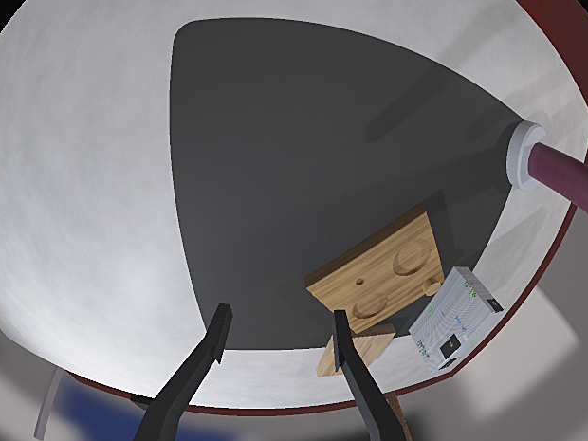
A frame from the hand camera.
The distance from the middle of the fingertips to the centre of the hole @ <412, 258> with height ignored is 135 mm.
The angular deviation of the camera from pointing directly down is 29 degrees.
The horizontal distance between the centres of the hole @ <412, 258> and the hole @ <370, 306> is 73 mm.
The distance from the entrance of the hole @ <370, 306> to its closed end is 4 mm.
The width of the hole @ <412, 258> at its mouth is 47 mm.
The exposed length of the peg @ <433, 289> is 10 mm.
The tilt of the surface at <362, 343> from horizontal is 2 degrees.
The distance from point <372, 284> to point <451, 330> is 144 mm.
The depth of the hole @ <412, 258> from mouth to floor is 5 mm.
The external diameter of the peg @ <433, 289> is 22 mm.
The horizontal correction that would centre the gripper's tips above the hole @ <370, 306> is 131 mm.
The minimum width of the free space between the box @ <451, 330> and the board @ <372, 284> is 23 mm.
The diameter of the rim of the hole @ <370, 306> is 44 mm.
